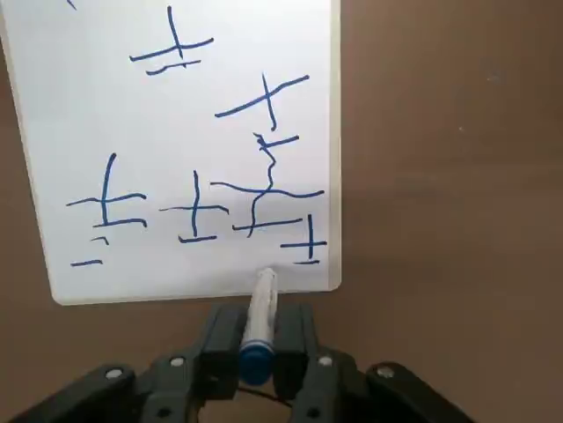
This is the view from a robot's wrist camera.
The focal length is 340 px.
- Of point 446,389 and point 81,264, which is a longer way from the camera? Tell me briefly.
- That's point 446,389.
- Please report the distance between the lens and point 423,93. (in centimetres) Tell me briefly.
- 24.3 centimetres.
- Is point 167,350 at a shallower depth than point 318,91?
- no
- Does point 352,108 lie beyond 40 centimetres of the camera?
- no
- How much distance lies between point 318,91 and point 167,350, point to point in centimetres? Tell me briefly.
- Roughly 23.2 centimetres.
